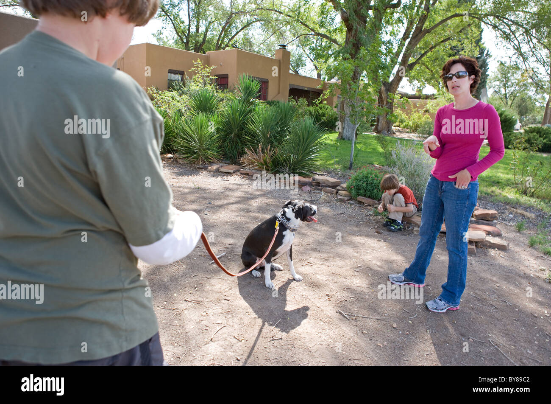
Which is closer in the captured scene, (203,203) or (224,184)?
(203,203)

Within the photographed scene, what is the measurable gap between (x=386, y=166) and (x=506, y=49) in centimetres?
1498

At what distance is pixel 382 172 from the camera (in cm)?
762

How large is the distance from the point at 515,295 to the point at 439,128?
2.18 m

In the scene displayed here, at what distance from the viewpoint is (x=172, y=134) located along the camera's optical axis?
10578 mm

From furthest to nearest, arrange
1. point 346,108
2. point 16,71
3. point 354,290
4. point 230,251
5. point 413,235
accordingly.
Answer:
point 346,108
point 413,235
point 230,251
point 354,290
point 16,71

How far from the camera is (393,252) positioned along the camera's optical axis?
502cm

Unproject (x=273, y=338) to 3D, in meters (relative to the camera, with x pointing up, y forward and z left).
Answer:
(-1.16, 2.98, 0.02)

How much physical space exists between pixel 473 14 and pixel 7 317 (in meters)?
22.6

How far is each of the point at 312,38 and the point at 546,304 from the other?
24.2 meters

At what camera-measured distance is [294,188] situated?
8.10m

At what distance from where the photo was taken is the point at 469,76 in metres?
3.18

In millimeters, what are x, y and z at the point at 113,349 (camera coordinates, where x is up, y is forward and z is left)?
(-418, 986, 459)

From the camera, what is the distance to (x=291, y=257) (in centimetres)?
406

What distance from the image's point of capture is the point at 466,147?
10.5ft

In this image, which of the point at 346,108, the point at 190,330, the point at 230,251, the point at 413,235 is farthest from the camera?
the point at 346,108

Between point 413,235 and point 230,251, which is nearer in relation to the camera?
point 230,251

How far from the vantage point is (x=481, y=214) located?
645 centimetres

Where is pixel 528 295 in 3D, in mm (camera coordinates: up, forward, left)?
(-1075, 3986, -2900)

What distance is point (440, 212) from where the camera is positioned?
137 inches

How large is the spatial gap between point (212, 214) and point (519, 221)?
5.86 m
